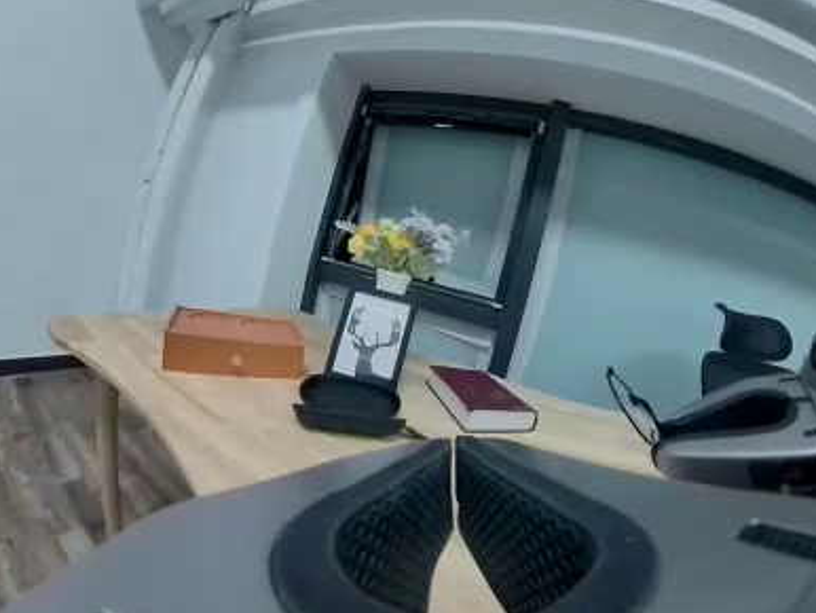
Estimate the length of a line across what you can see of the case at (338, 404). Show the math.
Real span ≈ 15.8 cm
Opposite edges: (300, 397), (398, 416)
Span in the image = √((398 - 300)² + (416 - 397)²) = 100 px
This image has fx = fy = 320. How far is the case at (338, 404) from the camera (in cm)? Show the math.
Distance = focal length · real span / span in the image = 320 · 15.8 / 100 = 50.6 cm
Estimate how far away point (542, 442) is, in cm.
55.8
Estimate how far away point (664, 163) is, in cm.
113.1
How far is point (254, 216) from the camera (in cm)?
118.1
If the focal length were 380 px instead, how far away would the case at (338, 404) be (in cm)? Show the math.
Distance = focal length · real span / span in the image = 380 · 15.8 / 100 = 60.0 cm
